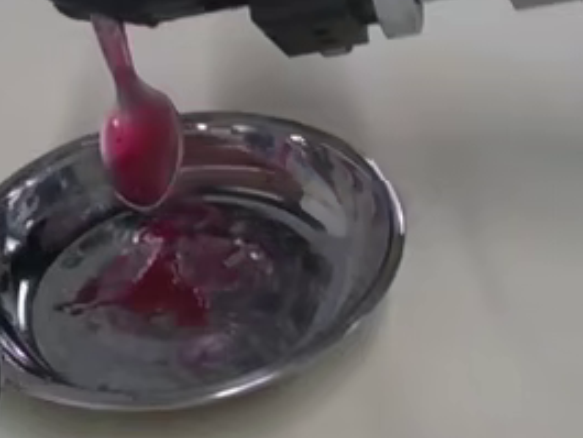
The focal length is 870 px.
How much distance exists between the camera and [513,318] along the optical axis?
259 millimetres

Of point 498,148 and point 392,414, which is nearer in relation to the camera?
point 392,414

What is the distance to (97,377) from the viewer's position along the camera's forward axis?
24.4 cm

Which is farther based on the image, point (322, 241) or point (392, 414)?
point (322, 241)

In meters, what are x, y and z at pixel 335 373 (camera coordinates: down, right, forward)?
(0.044, 0.012, 0.245)

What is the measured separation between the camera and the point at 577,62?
0.382 meters

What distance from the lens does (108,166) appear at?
264 mm

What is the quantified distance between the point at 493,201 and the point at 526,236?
0.068 feet

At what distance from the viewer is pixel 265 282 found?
271mm

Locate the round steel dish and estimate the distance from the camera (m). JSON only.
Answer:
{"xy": [375, 232], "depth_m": 0.269}

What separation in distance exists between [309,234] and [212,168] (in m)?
0.045

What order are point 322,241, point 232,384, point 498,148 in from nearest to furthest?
point 232,384
point 322,241
point 498,148

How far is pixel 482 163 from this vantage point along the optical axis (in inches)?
12.73

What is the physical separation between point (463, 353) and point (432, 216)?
0.064 meters

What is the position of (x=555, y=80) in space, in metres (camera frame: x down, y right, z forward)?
(-0.056, 0.108, 0.370)

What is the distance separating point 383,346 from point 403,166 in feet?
0.304

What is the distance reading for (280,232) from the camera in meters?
0.289

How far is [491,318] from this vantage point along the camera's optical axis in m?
0.260
